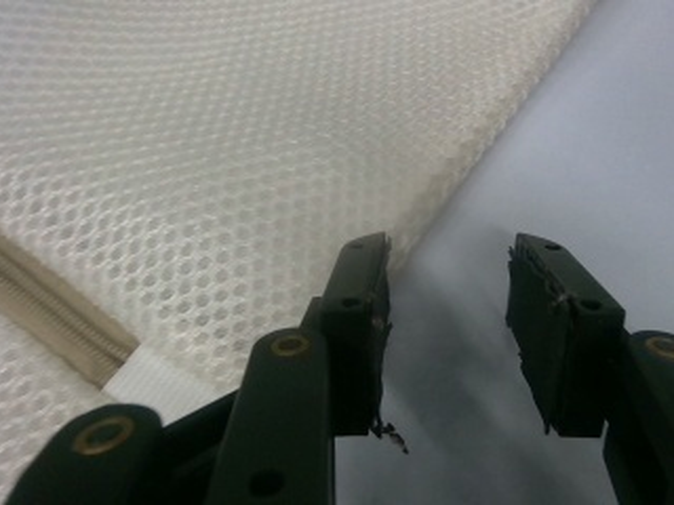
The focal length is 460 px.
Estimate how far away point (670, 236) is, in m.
0.131
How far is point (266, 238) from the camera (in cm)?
12.6
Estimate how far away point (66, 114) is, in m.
0.143
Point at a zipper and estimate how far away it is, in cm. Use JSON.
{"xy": [45, 308], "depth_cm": 12.1}
